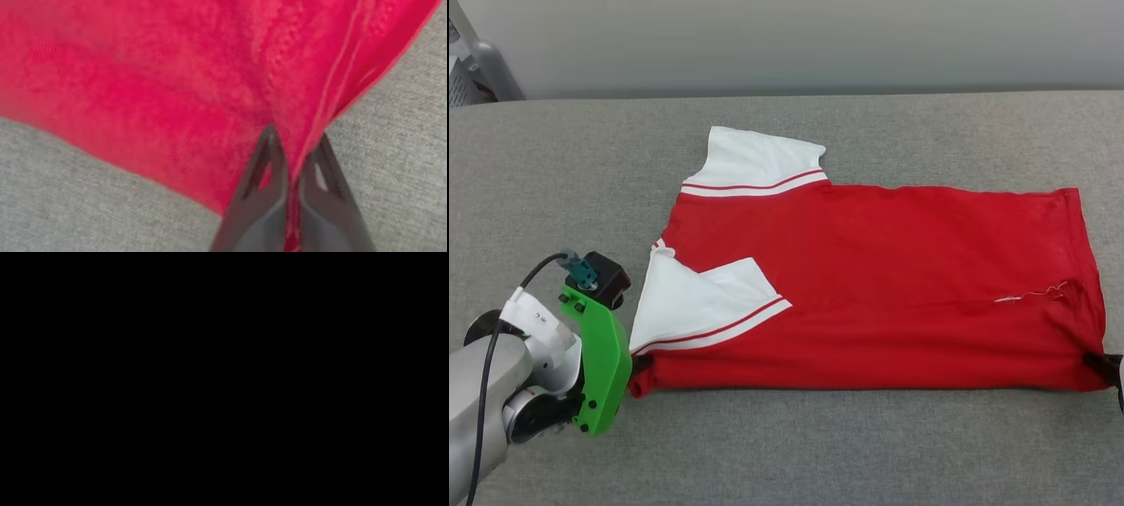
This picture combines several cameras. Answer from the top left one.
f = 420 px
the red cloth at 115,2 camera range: 12.3 cm
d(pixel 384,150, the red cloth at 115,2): 9.0 cm
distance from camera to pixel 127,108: 13.2 cm
